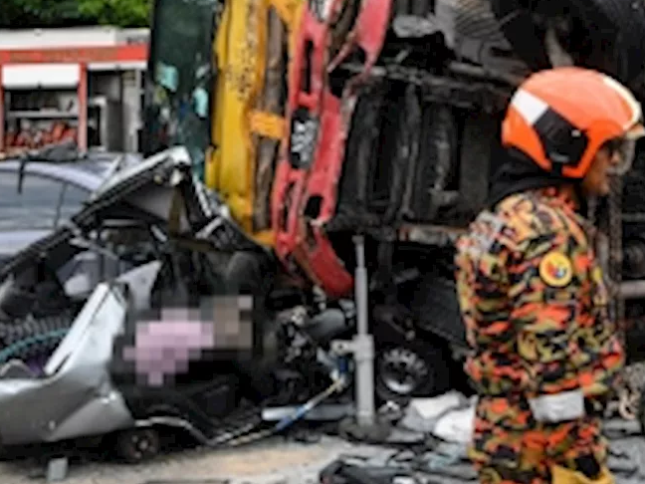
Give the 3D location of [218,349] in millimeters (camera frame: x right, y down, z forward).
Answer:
(-516, 530, 6381)

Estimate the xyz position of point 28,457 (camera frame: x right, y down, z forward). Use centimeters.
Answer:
(-146, 107, 642)

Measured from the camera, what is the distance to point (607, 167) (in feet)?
10.1

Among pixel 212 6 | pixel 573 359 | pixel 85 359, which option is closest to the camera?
pixel 573 359

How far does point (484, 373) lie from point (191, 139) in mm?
4411

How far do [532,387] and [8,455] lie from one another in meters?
3.94

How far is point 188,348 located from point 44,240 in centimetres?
103

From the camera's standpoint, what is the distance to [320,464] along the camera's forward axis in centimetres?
615

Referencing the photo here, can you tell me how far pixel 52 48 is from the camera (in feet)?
55.1

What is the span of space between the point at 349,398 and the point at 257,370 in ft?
2.09

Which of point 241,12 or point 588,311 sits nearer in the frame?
point 588,311

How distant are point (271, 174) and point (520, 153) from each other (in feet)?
12.4

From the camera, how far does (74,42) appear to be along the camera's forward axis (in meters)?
16.7

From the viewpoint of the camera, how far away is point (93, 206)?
6.31m

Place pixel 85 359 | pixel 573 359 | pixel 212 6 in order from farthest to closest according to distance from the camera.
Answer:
pixel 212 6 → pixel 85 359 → pixel 573 359

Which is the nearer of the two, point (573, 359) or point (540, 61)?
point (573, 359)

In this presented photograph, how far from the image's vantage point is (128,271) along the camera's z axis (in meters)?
6.63

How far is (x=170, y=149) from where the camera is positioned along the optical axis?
654 centimetres

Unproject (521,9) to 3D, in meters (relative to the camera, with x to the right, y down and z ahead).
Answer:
(0.99, -1.15, 6.29)

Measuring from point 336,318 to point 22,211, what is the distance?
7.66 ft

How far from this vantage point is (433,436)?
644cm

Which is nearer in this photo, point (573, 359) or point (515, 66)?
point (573, 359)

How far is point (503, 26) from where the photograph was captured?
6.35 m
